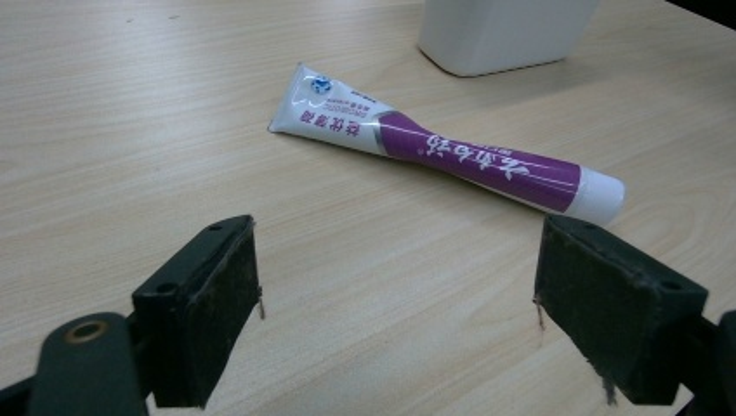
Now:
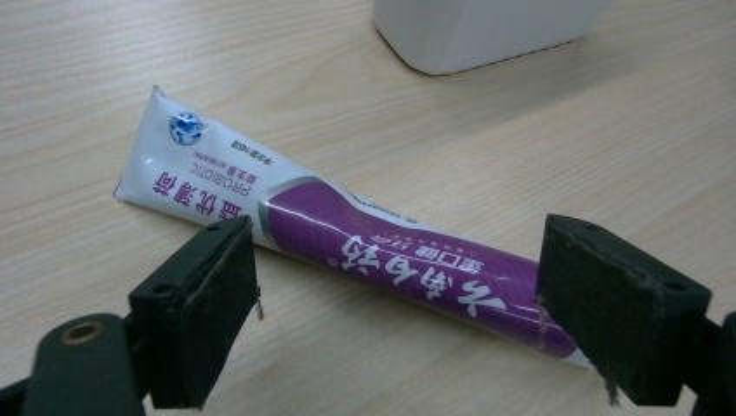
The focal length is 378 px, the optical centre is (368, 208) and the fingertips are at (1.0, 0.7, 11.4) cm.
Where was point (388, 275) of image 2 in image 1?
[456, 156]
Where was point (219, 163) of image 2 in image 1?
[344, 102]
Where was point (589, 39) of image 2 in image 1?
[570, 60]
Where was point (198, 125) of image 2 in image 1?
[329, 83]
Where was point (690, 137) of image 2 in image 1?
[646, 117]
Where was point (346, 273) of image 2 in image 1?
[428, 158]
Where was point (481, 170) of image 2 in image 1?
[503, 128]
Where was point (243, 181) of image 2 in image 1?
[361, 109]
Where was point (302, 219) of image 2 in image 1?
[400, 129]
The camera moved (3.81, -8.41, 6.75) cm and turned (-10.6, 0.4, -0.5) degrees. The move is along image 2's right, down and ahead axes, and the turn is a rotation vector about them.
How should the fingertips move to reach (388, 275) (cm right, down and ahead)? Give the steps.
In image 1: (456, 156)
Lens distortion: small
Corrected for the turn = (456, 156) rotated by (10.6, -0.4, 0.5) degrees = (458, 83)
Shift in y = 83 - 275 = -192 px
Pixels from centre = 83 - 208 = -125 px
Depth = (focal length * move down - pixels from centre * move ahead) / shift = (378 * (-8.41) - (-125) * 6.75) / (-192) = (-3178.98 - (-843.75)) / (-192) = -2335.23 / (-192) = 12.2 cm
Right of the camera = (x - centre x) * depth / focal length = (388 - 368) * 12.2 / 378 = 0.6 cm
Down from the camera = (y - centre y) * depth / focal length = (275 - 208) * 12.2 / 378 = 2.2 cm
From the fingertips = (right, down, depth) - fingertips = (0.6, 2.2, 12.2) - (1.0, 0.7, 11.4) = (-0.4, 1.5, 0.8) cm
Would closing now pinch that exact spot? maybe
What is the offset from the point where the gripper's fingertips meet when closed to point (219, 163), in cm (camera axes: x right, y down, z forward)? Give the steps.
In image 1: (344, 102)
Lens distortion: small
Corrected for the turn = (344, 102) rotated by (10.6, -0.4, 0.5) degrees = (341, 21)
Shift in y = 21 - 163 = -142 px
Pixels from centre = 21 - 208 = -187 px
Depth = (focal length * move down - pixels from centre * move ahead) / shift = (378 * (-8.41) - (-187) * 6.75) / (-142) = (-3178.98 - (-1262.25)) / (-142) = -1916.73 / (-142) = 13.5 cm
Right of the camera = (x - centre x) * depth / focal length = (219 - 368) * 13.5 / 378 = -5.3 cm
Down from the camera = (y - centre y) * depth / focal length = (163 - 208) * 13.5 / 378 = -1.6 cm
From the fingertips = (right, down, depth) - fingertips = (-5.3, -1.6, 13.5) - (1.0, 0.7, 11.4) = (-6.3, -2.3, 2.1) cm
Would closing now pinch that exact spot? no
